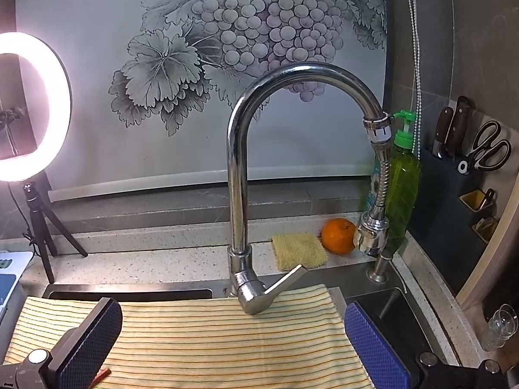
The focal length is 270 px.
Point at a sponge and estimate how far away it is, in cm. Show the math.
Position in the image: (294, 250)
Edge pixels: (274, 253), (323, 248)
Apparent span = √((323 − 274)² + (253 − 248)²) = 49 px
Real span ≈ 9.5 cm
Depth = focal length × real span ÷ apparent span = 270 × 9.5 ÷ 49 = 52.3 cm
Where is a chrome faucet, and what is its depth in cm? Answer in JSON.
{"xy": [253, 296], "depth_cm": 34.5}
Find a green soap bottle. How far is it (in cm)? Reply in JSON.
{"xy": [406, 166], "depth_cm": 37.3}
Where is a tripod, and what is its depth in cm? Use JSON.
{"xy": [38, 211], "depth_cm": 40.6}
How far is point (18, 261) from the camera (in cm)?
39.3
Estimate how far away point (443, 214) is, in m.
0.380
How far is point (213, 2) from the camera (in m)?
0.335
